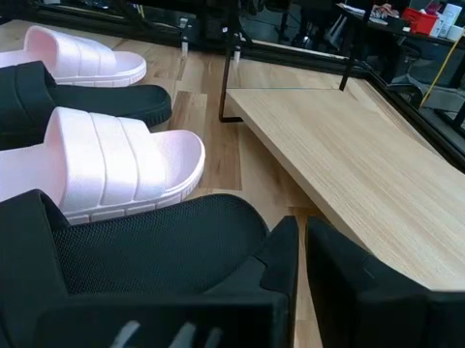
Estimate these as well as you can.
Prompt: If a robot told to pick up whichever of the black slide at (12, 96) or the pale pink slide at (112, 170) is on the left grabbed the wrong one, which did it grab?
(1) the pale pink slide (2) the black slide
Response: (1) the pale pink slide

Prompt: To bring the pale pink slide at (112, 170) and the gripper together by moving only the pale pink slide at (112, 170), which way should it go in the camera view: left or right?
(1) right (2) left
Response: (1) right

